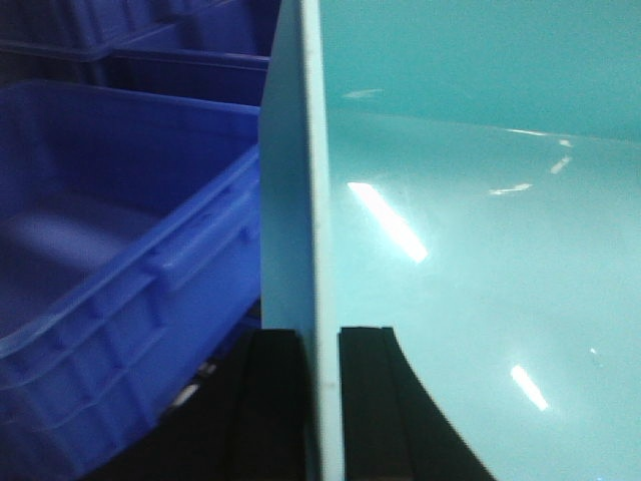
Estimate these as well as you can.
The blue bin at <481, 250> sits 21.3cm from the camera.
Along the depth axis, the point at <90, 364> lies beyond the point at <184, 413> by 24.5cm.
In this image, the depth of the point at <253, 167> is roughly 43.1cm.
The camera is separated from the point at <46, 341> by 28.8cm.
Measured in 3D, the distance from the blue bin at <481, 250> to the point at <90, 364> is 25.4cm.
